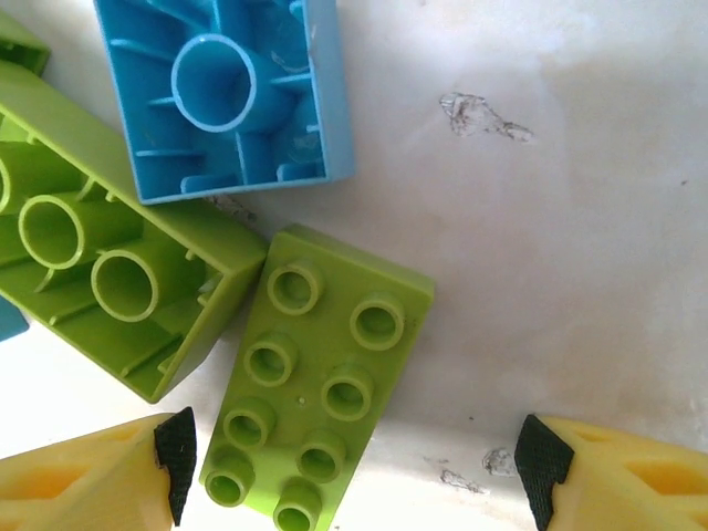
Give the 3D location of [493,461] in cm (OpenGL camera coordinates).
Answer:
(3.0, -4.1, -9.3)

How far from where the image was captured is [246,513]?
4.37 inches

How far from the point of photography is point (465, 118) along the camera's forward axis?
0.256 ft

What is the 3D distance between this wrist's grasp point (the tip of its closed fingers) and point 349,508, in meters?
0.03

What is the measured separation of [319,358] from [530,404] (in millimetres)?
45

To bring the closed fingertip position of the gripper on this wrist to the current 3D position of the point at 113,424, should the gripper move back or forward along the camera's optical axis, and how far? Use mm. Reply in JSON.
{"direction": "forward", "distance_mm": 19}

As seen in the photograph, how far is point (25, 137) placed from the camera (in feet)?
0.28

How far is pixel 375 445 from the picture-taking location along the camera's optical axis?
9.8 centimetres

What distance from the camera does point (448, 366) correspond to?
0.09m

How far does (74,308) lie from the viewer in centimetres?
8.2

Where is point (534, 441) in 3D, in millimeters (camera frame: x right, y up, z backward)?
(37, -35, -87)

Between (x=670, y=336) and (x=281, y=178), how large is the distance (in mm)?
76

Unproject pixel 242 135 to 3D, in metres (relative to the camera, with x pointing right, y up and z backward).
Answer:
(-0.018, 0.022, -0.072)

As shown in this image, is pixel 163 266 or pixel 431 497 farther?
pixel 431 497

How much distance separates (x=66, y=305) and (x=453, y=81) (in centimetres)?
8.4

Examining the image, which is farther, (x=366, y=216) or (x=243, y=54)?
(x=366, y=216)

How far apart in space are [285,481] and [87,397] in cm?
5.8

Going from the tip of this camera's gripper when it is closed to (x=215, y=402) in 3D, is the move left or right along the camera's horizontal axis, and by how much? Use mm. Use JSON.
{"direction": "left", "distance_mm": 34}

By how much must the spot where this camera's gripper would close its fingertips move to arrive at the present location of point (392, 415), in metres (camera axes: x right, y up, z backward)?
(0.008, 0.003, -0.002)

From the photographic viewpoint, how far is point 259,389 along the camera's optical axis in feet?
0.29

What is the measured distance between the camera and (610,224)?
0.255 ft

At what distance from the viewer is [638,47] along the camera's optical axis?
7.1cm

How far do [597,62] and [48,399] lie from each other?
0.15m

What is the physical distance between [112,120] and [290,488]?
87 mm

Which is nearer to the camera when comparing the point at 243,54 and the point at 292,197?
the point at 243,54
